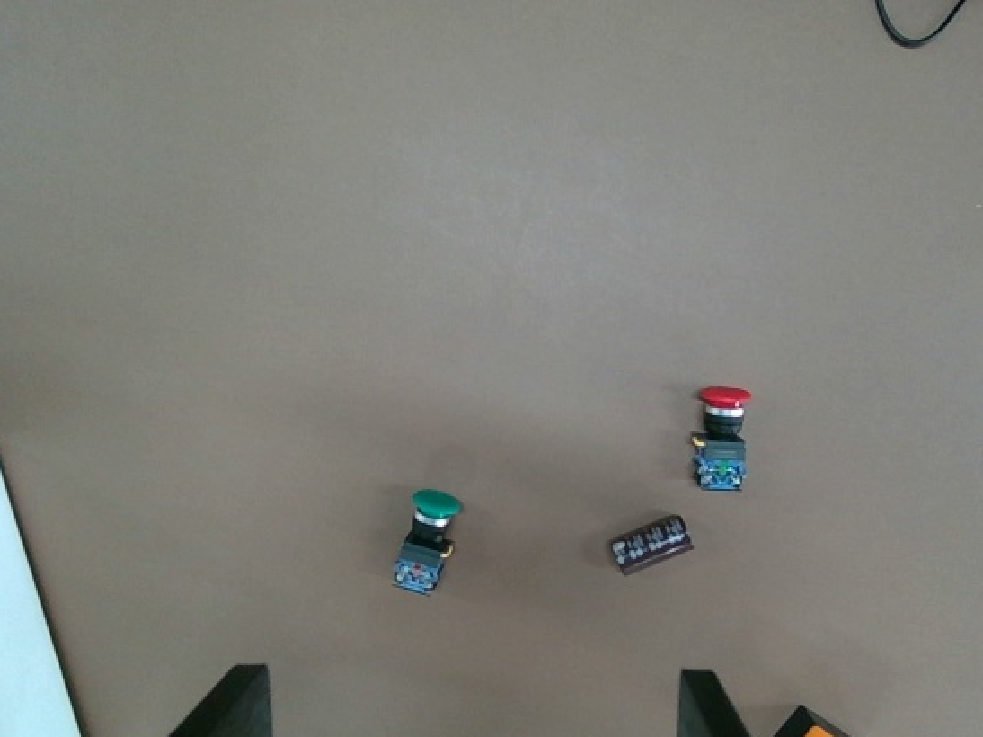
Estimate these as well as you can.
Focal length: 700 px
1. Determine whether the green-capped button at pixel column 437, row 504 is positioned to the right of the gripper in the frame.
no
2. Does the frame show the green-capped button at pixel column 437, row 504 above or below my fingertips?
above
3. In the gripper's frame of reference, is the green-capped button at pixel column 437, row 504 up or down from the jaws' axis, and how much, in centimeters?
down by 4.0 centimeters
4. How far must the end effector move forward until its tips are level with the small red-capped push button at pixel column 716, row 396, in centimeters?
37.7 centimeters
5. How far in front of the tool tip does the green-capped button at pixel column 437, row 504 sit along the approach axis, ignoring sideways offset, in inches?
15.1 inches
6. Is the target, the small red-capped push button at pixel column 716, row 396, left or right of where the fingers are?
right
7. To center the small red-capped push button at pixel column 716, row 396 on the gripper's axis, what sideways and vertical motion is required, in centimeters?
right by 15.9 centimeters; up by 4.5 centimeters
